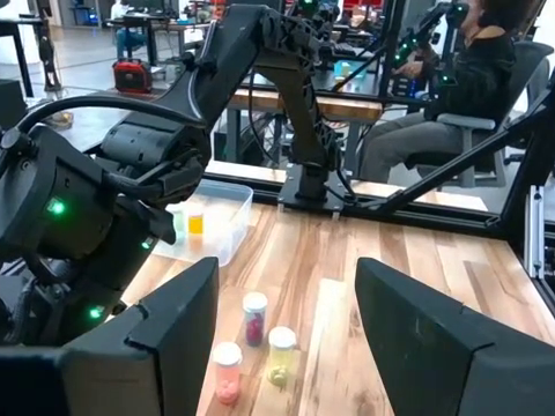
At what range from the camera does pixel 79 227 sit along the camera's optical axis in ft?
0.693

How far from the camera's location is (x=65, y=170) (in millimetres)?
207

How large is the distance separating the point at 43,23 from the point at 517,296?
4.449 meters

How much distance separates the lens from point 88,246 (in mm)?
219

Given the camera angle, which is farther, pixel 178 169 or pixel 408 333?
pixel 178 169

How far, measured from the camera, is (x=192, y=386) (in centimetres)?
7.8

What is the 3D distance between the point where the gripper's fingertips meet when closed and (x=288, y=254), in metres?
0.521

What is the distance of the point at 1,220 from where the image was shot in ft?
0.610

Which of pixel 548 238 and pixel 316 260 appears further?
pixel 548 238

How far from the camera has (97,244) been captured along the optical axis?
8.86 inches

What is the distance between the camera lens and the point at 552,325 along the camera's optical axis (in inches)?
20.59

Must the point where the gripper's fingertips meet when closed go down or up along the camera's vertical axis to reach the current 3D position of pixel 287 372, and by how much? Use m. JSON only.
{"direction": "down", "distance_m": 0.161}

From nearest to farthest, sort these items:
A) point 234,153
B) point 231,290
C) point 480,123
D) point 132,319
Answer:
1. point 132,319
2. point 231,290
3. point 480,123
4. point 234,153

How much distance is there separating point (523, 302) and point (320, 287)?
29.9 centimetres

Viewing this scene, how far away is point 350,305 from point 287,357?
0.558 feet

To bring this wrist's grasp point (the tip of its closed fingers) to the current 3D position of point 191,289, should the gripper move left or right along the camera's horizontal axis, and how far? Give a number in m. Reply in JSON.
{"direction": "left", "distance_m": 0.024}

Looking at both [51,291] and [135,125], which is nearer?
[51,291]

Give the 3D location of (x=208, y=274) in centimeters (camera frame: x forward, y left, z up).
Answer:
(9.1, 1.7, -1.6)

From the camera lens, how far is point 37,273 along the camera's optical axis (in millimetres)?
207

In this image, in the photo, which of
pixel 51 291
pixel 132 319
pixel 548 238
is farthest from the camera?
pixel 548 238

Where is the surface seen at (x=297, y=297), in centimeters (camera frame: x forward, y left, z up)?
(53.6, -2.8, -12.8)

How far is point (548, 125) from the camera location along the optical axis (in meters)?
0.612

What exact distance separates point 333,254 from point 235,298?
0.647 ft

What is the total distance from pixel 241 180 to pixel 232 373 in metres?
0.525

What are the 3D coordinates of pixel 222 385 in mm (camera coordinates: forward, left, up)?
(371, 55, -178)

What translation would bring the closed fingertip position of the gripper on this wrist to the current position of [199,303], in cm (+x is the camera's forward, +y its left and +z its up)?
(-3.0, 2.2, -0.1)

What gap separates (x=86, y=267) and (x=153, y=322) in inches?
7.56
